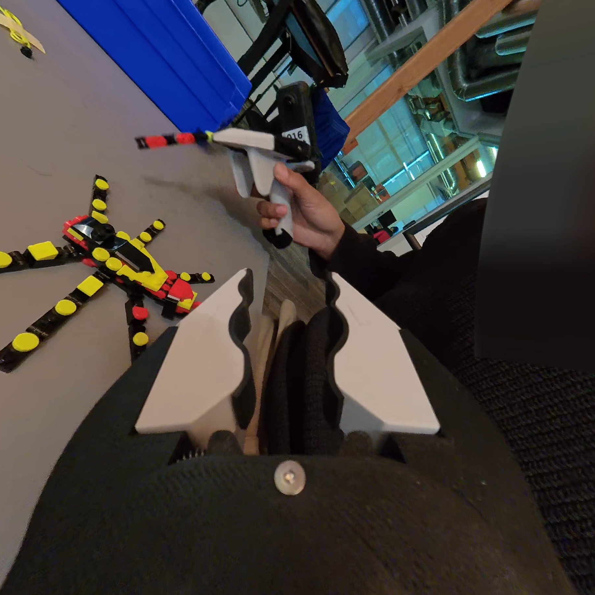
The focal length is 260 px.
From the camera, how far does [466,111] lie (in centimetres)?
357.7

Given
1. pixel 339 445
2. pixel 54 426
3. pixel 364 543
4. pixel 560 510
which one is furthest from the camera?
pixel 339 445

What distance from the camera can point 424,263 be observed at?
326 millimetres

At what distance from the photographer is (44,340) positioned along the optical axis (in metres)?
0.125

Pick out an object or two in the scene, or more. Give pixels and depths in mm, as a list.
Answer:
- long wooden beam (432,52): 2189 mm
- grey table (65,127): 207 mm

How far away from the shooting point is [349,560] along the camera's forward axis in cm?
4.1

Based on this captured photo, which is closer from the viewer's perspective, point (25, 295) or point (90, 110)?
point (25, 295)

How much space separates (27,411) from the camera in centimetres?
10.8

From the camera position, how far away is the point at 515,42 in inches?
85.96

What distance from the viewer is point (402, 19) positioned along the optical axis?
4.146 m

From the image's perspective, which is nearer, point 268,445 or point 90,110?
point 268,445

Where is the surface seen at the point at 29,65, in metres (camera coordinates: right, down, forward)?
(-0.217, -0.188, 0.211)

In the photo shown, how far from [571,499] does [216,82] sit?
1.611 feet

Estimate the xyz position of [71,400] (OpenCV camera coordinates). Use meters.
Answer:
(-0.105, 0.048, 0.121)

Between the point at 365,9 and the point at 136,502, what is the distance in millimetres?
7221

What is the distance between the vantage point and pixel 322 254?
0.390 m

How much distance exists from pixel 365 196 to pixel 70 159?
4.974 meters

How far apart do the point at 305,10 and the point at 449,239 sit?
1507 millimetres
